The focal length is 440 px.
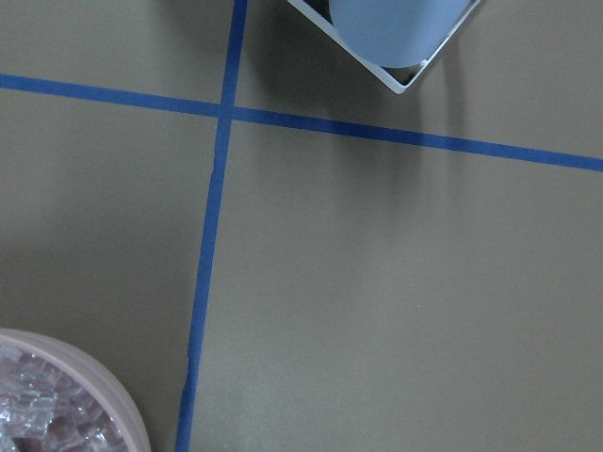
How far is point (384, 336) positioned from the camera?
0.33m

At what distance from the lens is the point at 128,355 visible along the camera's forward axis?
1.038 ft

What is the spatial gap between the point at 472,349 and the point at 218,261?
0.21 meters

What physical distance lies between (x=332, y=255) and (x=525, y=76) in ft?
0.68

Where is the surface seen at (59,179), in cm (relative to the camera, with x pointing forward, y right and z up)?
(31.4, -17.5, 3.3)

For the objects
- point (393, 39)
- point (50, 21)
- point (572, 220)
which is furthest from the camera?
point (572, 220)

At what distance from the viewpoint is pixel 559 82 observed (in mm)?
346

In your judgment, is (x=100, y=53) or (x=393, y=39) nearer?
(x=393, y=39)

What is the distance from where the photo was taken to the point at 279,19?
32.8 centimetres

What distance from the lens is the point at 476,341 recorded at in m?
0.34

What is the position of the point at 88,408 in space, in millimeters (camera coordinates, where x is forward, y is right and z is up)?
(278, -137, -118)

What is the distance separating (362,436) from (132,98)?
30.5cm

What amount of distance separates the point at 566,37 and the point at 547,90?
0.154ft

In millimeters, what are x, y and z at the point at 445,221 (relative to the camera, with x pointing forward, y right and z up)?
(337, 110, 2)

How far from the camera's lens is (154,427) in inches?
12.48

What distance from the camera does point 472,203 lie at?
339mm

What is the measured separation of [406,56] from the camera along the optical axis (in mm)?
261

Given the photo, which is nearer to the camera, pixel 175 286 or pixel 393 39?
pixel 393 39

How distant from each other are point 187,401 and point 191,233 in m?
0.12

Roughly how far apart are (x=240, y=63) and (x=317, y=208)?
12.3cm

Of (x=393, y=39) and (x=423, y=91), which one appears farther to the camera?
(x=423, y=91)

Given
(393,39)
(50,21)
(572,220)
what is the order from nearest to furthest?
(393,39), (50,21), (572,220)

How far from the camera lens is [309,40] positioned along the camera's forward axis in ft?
1.08
